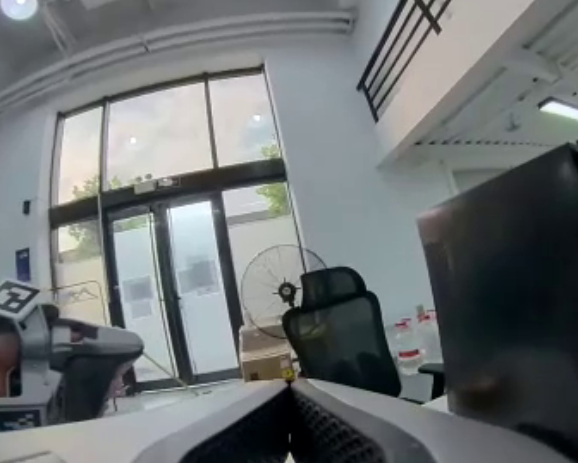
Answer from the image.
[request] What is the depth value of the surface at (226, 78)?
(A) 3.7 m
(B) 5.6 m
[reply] A
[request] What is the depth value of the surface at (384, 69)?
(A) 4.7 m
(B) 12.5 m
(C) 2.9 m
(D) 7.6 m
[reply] C
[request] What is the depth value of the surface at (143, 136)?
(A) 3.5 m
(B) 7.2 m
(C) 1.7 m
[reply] A
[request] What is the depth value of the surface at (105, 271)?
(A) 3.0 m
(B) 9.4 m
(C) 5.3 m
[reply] A
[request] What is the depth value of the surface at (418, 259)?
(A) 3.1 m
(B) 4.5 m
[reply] A
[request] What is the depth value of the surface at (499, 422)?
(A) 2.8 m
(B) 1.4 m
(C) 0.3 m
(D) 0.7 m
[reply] C
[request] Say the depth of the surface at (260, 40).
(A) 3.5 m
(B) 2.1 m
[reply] A
